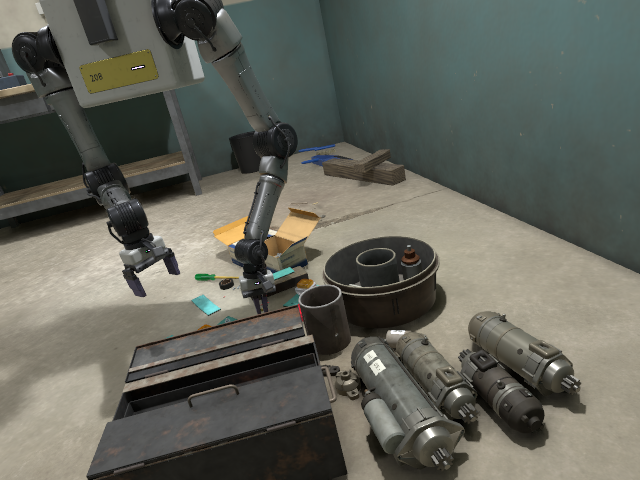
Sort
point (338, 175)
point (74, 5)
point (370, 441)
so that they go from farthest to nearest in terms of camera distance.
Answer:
point (338, 175) > point (74, 5) > point (370, 441)

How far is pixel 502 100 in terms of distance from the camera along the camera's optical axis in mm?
1590

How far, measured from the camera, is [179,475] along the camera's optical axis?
77.3 cm

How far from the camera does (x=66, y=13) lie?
1.106 metres

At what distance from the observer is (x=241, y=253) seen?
4.099 feet

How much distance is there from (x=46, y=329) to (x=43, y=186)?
193.1 cm

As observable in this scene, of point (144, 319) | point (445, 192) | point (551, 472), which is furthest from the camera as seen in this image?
point (445, 192)

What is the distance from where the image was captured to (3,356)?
1520 mm

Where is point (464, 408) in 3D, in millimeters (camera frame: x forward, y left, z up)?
(852, -273, -319)

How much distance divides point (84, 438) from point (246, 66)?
3.277ft

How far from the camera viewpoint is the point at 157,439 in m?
0.789

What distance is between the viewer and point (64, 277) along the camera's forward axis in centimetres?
210.7

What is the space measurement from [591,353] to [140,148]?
323.7cm

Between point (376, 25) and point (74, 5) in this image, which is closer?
point (74, 5)

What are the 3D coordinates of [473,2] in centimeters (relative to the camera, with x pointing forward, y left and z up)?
(159.6, -54.4, 84.2)

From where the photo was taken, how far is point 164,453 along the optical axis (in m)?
0.756

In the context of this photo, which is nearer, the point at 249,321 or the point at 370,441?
the point at 370,441

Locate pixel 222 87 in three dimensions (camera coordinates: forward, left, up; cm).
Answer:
(339.3, 73.5, 115.0)

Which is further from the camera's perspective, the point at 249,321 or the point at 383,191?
the point at 383,191

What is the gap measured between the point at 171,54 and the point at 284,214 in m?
1.253

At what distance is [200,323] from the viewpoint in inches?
57.39

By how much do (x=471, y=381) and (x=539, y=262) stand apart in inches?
24.72

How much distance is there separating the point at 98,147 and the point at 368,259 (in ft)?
2.796
